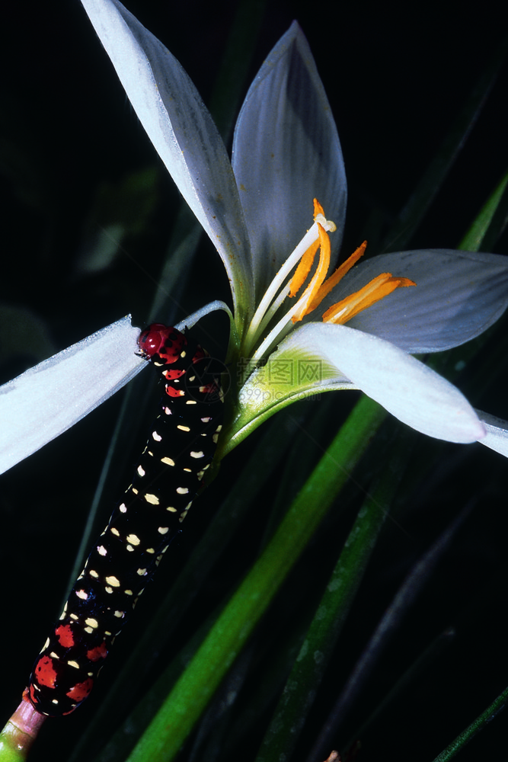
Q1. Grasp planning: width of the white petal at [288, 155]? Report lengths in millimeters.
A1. 12

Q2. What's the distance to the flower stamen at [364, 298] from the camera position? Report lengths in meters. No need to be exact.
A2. 0.07

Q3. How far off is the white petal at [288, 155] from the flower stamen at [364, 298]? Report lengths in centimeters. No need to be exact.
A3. 2

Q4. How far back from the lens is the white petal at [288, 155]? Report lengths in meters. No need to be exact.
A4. 0.08

